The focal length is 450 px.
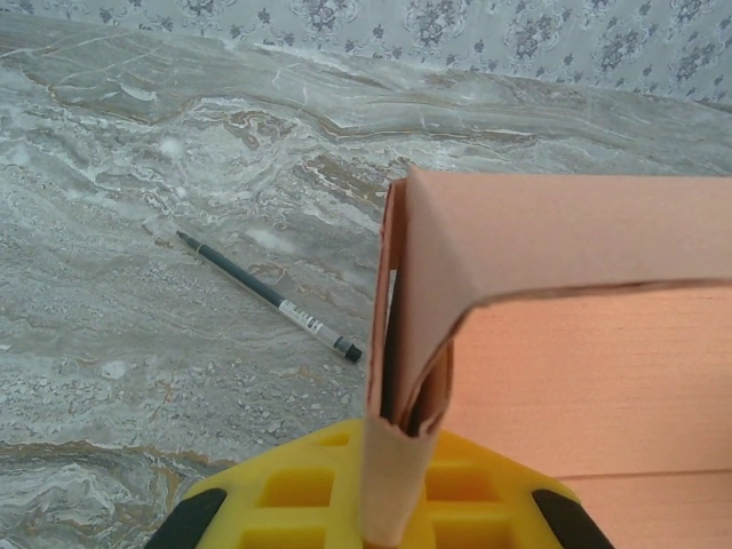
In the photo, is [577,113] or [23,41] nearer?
[23,41]

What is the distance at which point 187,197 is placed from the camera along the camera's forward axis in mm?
294

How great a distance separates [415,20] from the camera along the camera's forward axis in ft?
1.513

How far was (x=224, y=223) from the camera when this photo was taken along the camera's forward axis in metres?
0.287

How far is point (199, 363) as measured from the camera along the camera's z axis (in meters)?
0.229

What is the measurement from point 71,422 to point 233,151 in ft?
0.682

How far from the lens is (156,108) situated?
0.343 m

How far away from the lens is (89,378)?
0.698 ft

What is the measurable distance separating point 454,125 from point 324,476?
1.290ft

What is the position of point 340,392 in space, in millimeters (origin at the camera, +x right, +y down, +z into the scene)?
(-16, 61, 234)

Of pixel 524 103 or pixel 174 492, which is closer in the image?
pixel 174 492

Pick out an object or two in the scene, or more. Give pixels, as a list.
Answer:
- box [549,252]

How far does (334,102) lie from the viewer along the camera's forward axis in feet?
1.302

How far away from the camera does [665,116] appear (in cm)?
51.9

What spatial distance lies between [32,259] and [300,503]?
25.0cm

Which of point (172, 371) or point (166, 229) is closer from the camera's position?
point (172, 371)

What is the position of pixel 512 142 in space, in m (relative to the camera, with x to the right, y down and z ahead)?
(0.132, -0.124, 0.417)

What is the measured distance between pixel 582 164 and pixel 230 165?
0.317 m
